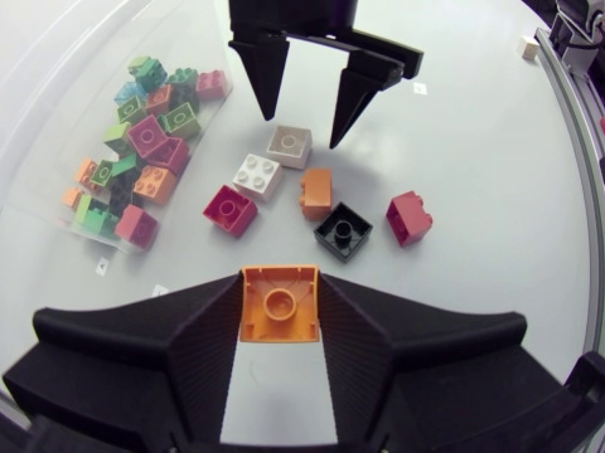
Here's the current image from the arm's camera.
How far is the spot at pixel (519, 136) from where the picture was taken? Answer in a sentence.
The range from the camera to the spot at pixel (519, 136) is 9.5 in.
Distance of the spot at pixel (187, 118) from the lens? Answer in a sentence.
The spot at pixel (187, 118) has a depth from the camera of 9.5 in.
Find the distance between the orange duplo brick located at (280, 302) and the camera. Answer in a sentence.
From the viewpoint of this photo, the orange duplo brick located at (280, 302) is 4.4 in away.
